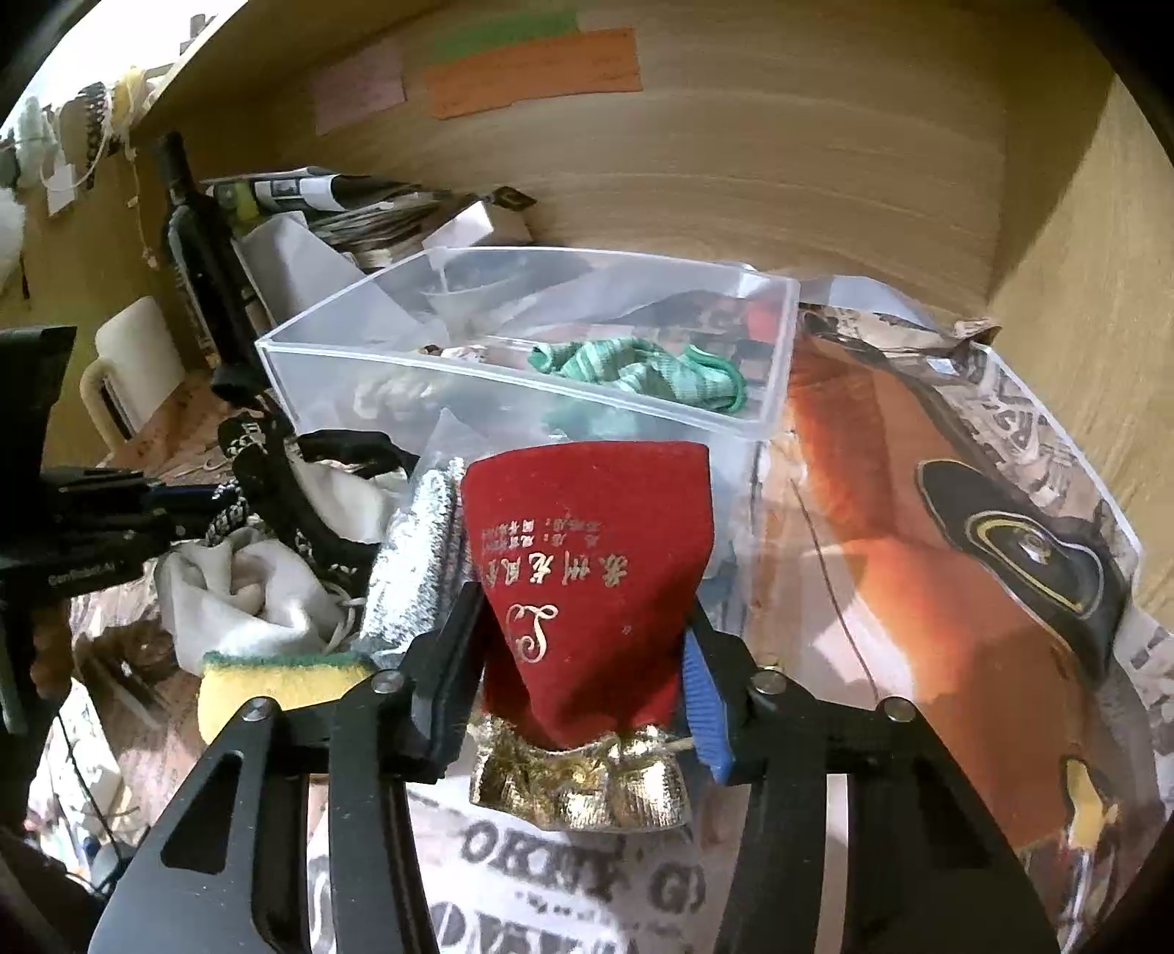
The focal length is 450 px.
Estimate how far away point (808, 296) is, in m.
0.33
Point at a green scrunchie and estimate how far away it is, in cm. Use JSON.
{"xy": [639, 371], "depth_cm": 21.0}
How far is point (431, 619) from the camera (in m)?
0.12
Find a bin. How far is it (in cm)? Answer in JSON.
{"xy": [514, 390], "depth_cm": 13.8}
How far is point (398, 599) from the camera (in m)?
0.12
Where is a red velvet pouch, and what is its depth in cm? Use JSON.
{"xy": [595, 558], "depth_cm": 9.5}
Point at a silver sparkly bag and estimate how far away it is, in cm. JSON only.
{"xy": [419, 566], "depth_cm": 12.4}
